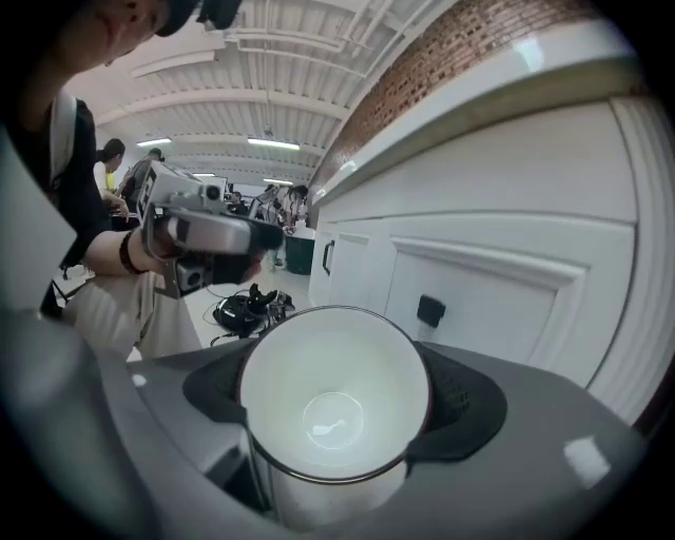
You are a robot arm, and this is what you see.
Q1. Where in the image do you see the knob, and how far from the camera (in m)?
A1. (429, 310), 0.150 meters

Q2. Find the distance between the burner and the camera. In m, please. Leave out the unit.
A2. no burner visible

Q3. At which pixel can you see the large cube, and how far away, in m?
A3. no large cube visible

